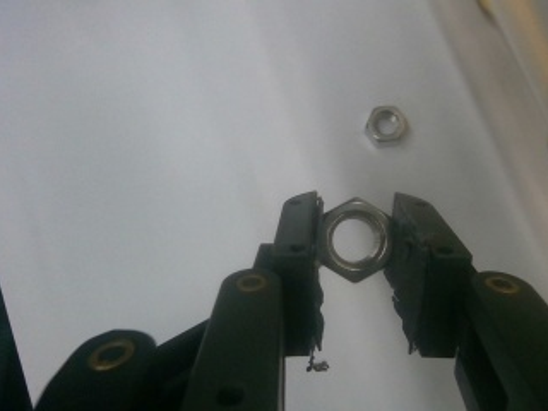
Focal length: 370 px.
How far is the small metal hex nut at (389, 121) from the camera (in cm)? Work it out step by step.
True size ≈ 2.3 cm
Endpoints: (371, 140), (400, 111)
Size in the image = √((400 − 371)² + (140 − 111)²) = 41 px
Depth = focal length × true size ÷ size in the image = 370 × 2.3 ÷ 41 = 20.8 cm
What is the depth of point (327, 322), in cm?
20.7
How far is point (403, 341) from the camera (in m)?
0.204
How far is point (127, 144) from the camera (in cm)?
22.4
